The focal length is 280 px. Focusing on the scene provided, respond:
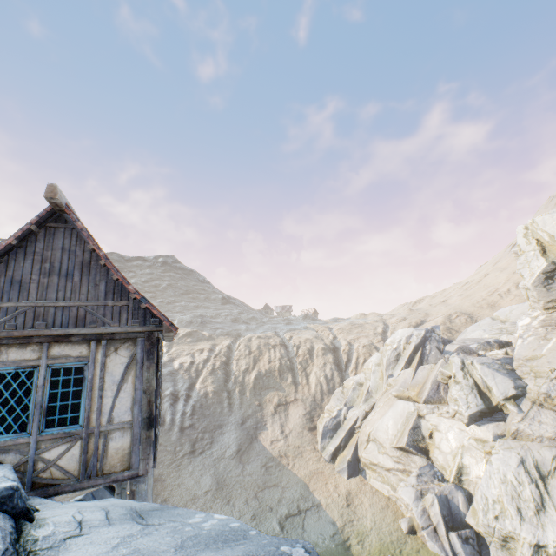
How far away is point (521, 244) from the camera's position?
2619 cm

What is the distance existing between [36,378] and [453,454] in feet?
77.5

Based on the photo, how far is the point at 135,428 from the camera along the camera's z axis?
604 cm

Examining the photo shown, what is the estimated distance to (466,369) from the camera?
22.0 meters

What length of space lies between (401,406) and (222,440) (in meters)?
17.1

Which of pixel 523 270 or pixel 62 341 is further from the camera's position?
pixel 523 270

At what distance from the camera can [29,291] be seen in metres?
5.86

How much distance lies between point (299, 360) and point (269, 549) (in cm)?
3911

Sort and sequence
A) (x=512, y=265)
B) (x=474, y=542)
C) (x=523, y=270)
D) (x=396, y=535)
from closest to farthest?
(x=474, y=542) < (x=396, y=535) < (x=523, y=270) < (x=512, y=265)

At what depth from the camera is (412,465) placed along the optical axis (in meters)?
20.0

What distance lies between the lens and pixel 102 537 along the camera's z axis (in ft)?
12.5

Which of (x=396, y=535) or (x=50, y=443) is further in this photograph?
(x=396, y=535)

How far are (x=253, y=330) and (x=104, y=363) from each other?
55130 mm

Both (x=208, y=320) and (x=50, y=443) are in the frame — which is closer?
(x=50, y=443)

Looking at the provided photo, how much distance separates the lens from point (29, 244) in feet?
19.9

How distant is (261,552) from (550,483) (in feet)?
63.7

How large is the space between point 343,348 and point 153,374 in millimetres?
39840

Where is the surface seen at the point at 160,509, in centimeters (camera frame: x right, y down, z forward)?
(-194, 382, 459)

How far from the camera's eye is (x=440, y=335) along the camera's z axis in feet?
90.9

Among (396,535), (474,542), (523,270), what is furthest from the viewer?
(523,270)

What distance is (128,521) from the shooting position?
13.8ft

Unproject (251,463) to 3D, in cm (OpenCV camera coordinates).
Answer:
(-231, 1619, 2427)

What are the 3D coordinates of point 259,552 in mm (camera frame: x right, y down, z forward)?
(-212, 3116, 3160)
